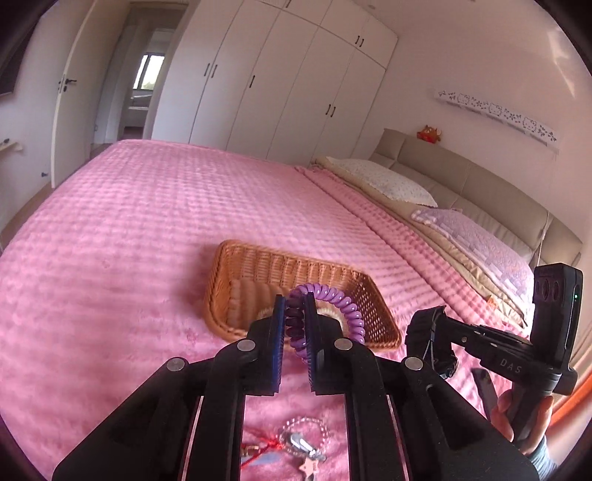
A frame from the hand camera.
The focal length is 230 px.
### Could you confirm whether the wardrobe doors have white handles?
The handles on the wardrobe doors are dark, not white.

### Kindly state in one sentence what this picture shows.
This picture shows a black gripper positioned over a bed, near a woven basket and a purple coiled item, in a room with white wardrobes.

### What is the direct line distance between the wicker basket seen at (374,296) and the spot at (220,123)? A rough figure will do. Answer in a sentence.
As the crow flies, the wicker basket seen at (374,296) to the spot at (220,123) is 192 cm.

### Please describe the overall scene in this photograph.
The photograph shows a bedroom in which a large bed with a pink cover holds a woven basket, with a purple coiled item at the basket and some small trinkets lying nearby. Black gripper jaws extend into the foreground, and a person's hand is visible beside a black device at the right. White wardrobes line the far wall, and an open door stands at the left.

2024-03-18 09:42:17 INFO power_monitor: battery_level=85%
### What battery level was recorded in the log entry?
The recorded battery level was 85%.

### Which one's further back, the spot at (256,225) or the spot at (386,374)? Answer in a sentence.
Between the spot at (256,225) and the spot at (386,374), the more distant from the lens is the spot at (256,225).

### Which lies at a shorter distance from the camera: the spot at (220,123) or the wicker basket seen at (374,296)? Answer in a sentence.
Of the wicker basket seen at (374,296) and the spot at (220,123), the one nearer the lens is the wicker basket seen at (374,296).

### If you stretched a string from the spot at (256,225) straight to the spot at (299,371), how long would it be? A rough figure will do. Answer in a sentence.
The distance separating the spot at (256,225) and the spot at (299,371) is roughly 39 cm.

